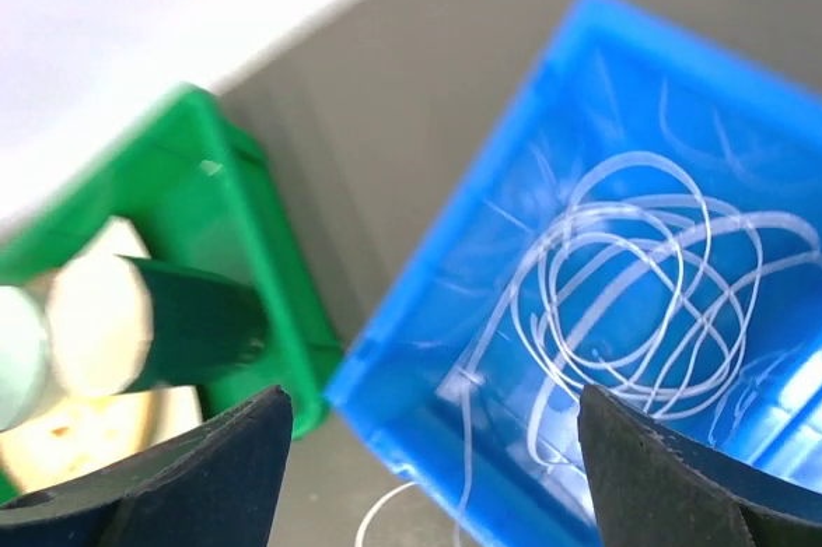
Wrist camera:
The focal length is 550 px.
The Euclidean distance from the gripper fingertips to the green tray seen at x=188, y=178 is 37.5 centimeters.
Counting only the direction the gripper points, the blue bin seen at x=623, y=83 is ahead of the jaw tips by 15.8 centimeters.
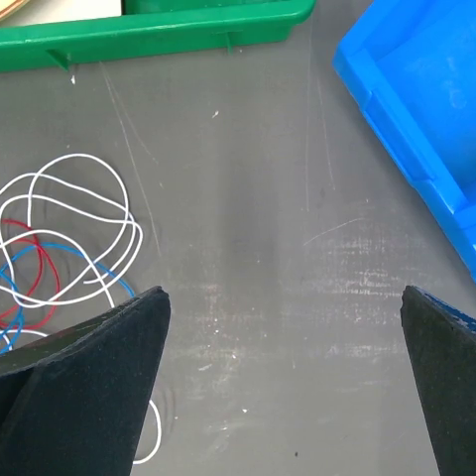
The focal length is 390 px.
The Euclidean distance from the gripper fingertips to the green tray seen at x=154, y=27 is 20.1 centimeters.
